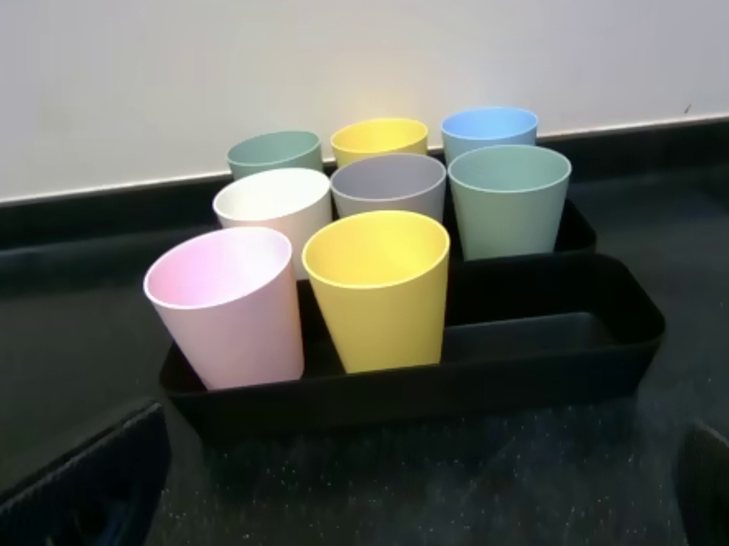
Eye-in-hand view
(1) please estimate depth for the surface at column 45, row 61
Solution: 17.8 in
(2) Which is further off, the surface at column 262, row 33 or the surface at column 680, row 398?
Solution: the surface at column 262, row 33
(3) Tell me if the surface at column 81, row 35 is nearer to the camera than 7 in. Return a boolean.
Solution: false
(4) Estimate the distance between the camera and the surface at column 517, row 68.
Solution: 17.6 in
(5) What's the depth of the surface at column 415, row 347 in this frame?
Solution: 10.7 in
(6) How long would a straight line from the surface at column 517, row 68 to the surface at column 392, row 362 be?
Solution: 11.9 in
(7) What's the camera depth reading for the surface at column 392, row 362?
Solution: 10.8 in
